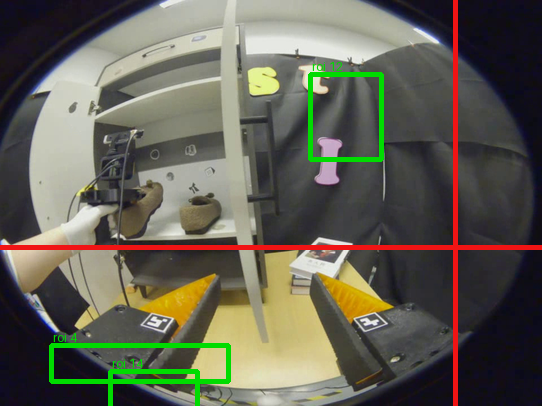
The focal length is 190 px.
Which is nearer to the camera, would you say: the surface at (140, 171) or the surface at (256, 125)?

surface at (140, 171)

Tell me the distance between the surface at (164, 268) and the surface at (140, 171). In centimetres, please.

46.7

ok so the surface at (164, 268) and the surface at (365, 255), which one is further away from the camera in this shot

surface at (365, 255)

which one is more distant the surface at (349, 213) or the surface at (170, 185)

surface at (349, 213)

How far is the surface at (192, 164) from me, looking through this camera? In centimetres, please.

65.7

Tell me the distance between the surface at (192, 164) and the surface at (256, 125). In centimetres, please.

43.5

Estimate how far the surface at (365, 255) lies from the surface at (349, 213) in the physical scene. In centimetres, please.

38.2

